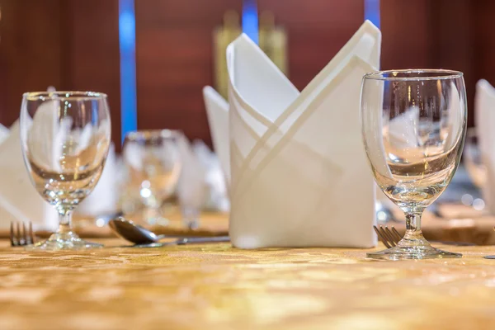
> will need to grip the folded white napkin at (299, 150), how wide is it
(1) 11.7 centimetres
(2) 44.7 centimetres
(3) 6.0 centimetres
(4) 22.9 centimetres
1
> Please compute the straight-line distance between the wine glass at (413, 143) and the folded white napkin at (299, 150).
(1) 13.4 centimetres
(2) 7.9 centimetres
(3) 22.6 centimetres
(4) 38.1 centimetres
1
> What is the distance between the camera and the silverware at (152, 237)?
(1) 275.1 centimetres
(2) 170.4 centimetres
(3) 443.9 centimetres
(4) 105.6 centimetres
4
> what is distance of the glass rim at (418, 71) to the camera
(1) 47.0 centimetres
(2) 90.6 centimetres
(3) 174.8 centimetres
2
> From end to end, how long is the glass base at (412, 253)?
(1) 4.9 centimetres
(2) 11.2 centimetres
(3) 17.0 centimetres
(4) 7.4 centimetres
4
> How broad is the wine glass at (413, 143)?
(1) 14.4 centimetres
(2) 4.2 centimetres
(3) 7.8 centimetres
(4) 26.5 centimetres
3
